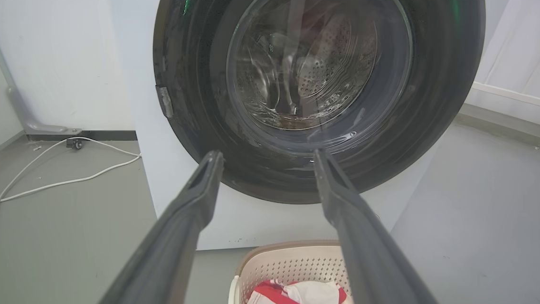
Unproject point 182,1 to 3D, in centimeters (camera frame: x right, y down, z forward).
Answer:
(-11.0, -18.8, 28.1)

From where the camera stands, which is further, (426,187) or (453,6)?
(426,187)

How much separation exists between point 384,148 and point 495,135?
1.449 meters

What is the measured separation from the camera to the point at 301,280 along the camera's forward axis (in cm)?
56.6

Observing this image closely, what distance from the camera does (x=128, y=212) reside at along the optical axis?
0.748 m

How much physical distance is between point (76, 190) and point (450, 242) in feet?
4.155

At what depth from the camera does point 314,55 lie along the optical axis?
0.405 m

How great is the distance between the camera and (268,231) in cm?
60.0

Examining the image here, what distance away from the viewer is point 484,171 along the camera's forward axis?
1051 mm

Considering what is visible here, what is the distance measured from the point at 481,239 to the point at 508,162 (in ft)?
2.291

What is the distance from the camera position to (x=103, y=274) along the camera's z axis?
581 millimetres

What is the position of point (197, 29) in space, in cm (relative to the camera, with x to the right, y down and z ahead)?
(-9.7, -16.5, 30.5)

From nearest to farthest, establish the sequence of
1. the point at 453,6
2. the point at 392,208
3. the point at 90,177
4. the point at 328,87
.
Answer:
1. the point at 453,6
2. the point at 328,87
3. the point at 392,208
4. the point at 90,177

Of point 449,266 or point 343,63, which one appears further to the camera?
point 449,266

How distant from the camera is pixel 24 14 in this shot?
0.739m

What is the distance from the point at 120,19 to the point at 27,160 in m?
1.013

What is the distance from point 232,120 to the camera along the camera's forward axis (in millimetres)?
402

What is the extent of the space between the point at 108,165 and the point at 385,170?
1000 millimetres

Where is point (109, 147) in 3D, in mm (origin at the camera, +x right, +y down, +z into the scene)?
(-714, -18, 1033)

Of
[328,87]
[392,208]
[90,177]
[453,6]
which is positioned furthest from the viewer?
[90,177]

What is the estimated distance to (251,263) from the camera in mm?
491

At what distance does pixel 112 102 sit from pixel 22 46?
13.68 inches

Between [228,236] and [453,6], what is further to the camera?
[228,236]
